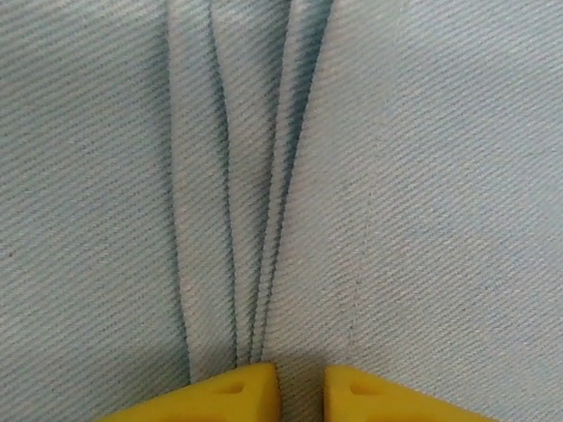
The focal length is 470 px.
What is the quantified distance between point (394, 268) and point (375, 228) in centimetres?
1.1

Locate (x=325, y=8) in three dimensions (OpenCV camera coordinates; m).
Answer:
(0.009, -0.040, 0.092)

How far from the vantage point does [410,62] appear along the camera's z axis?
0.10 metres

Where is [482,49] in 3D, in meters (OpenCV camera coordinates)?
(0.046, -0.037, 0.107)

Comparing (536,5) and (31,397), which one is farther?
(536,5)

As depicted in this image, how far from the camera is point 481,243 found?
111 millimetres

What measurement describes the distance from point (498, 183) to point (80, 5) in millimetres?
97

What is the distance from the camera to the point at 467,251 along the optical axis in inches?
4.34

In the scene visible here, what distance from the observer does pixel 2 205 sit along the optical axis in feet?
0.28

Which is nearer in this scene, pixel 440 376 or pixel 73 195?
pixel 73 195

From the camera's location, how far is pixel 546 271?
11.6 centimetres

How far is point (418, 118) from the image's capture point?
10.4 centimetres

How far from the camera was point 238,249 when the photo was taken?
0.09 metres

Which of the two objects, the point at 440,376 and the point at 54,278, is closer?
the point at 54,278

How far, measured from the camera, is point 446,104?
106 mm

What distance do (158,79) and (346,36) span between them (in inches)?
1.49

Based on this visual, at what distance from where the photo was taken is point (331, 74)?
3.65 inches

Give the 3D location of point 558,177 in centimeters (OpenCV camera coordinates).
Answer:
(6.9, -0.8, 11.4)

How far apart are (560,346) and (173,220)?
0.10m

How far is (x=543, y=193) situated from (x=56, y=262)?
0.361 ft

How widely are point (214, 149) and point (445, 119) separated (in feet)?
0.17
